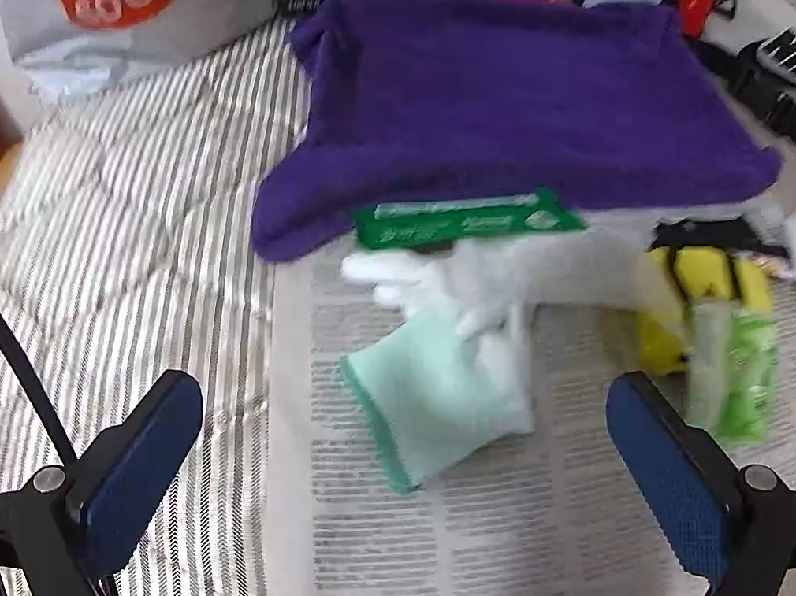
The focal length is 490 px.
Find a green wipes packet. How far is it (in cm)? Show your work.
Position in the image: (394, 224)
Endpoints: (356, 229), (567, 209)
Apparent size = √((567 − 356)² + (229 − 209)²) = 212 px
Physical size ≈ 12.4 cm
Depth = focal length × physical size / apparent size = 490 × 12.4 / 212 = 28.7 cm
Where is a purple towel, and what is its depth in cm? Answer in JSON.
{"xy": [437, 96], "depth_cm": 34.9}
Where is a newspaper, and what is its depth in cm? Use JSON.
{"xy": [533, 551], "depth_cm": 17.6}
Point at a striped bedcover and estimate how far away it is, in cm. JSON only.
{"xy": [118, 260], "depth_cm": 25.9}
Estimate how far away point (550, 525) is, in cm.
18.3
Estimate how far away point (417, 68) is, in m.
0.368
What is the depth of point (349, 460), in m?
0.201
